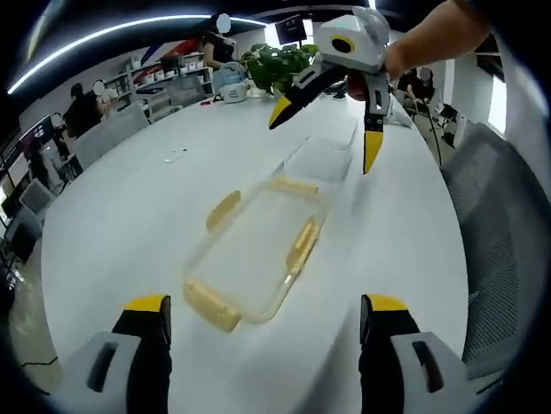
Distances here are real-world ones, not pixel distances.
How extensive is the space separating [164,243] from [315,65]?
31.0cm

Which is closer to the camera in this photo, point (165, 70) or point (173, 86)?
point (173, 86)

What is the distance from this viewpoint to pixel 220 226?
0.703ft

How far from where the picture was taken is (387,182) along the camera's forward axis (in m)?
0.271

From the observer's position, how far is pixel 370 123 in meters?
0.175

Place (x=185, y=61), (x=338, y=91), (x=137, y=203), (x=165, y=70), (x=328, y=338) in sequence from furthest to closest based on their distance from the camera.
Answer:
1. (x=185, y=61)
2. (x=165, y=70)
3. (x=338, y=91)
4. (x=137, y=203)
5. (x=328, y=338)

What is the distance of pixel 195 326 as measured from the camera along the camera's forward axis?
0.136 meters

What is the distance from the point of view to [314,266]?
17.9 centimetres

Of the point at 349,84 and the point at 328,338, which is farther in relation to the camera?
the point at 349,84

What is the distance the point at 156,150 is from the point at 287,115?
0.430m

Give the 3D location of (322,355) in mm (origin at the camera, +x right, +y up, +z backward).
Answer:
(39, -121, -114)

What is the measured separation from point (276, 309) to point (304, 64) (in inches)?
32.47

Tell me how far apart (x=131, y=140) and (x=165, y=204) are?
0.659 metres

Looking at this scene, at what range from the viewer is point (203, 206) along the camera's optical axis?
10.06 inches

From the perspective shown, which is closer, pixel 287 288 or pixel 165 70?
pixel 287 288

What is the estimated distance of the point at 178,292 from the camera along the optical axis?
0.161 m

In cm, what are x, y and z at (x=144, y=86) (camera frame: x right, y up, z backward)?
(-328.8, 305.4, -311.8)

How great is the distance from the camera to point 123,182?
34.4 centimetres

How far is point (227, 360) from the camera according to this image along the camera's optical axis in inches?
4.51

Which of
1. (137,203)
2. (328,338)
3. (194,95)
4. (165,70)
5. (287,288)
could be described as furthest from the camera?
(165,70)

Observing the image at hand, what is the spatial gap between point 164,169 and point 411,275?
46.6 centimetres

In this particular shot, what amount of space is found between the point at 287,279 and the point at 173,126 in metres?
0.726

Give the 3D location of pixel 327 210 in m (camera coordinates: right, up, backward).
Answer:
(0.067, -0.004, -0.234)
